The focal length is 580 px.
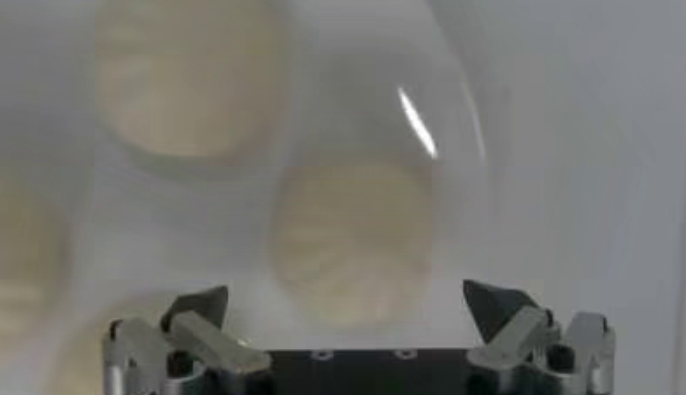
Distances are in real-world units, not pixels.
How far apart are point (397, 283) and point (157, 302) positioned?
117 millimetres

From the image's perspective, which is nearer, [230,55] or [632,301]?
[230,55]

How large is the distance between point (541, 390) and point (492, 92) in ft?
0.633

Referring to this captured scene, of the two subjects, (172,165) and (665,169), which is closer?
(172,165)

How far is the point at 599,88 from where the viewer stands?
344mm

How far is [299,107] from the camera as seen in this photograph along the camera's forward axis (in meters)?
0.267

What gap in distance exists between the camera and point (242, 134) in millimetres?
259

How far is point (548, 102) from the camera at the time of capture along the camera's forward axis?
330 mm

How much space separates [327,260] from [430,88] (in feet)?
0.317

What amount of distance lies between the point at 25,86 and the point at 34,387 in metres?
0.120

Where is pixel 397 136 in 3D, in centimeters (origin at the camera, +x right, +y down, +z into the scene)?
(2.6, -3.0, 28.3)

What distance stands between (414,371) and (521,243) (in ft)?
0.614

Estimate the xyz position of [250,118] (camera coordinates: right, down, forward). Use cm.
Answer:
(-4.2, -3.6, 25.9)

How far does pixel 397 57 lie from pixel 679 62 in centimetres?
21.3

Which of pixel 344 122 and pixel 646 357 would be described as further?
pixel 646 357

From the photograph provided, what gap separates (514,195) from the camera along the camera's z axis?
32.5 cm

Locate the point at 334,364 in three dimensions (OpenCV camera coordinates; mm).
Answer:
(-3, 46, 165)

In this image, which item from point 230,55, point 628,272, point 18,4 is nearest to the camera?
point 18,4

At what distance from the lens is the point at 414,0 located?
26.4cm

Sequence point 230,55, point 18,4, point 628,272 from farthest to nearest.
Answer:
point 628,272 → point 230,55 → point 18,4

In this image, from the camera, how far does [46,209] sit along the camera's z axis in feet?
0.752

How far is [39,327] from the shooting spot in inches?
9.09

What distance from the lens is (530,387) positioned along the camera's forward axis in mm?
160
